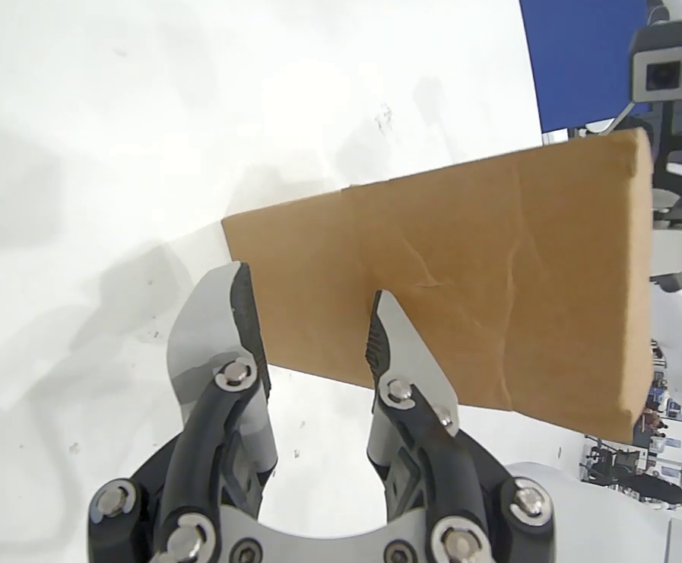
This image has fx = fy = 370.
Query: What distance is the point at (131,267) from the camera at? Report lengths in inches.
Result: ~5.7 inches
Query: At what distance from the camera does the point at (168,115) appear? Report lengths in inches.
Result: ~6.2 inches
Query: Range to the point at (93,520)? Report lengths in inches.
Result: ~2.4 inches
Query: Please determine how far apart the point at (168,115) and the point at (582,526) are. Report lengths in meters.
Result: ~0.475 meters
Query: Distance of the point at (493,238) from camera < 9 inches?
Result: Yes
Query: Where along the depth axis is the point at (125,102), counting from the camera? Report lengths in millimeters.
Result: ~143 millimeters
